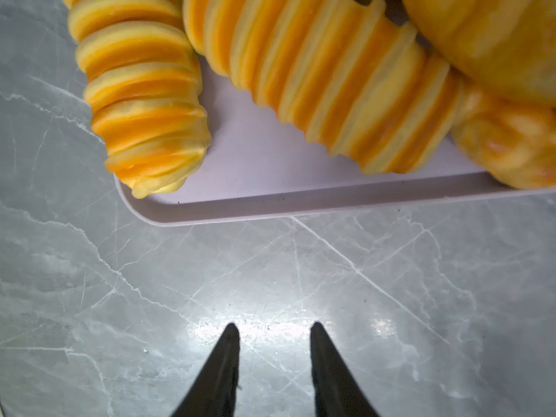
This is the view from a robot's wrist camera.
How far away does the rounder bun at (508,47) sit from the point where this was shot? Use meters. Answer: Estimated at 0.08 meters.
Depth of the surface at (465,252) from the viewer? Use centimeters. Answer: It's 15 centimeters away.
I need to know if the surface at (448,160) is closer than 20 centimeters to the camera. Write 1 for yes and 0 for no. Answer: 1
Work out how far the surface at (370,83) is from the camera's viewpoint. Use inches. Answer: The camera is 4 inches from the surface at (370,83).
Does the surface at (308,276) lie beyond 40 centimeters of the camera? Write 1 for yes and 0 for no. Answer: 0
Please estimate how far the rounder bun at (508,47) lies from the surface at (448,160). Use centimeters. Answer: Roughly 7 centimeters in a straight line.
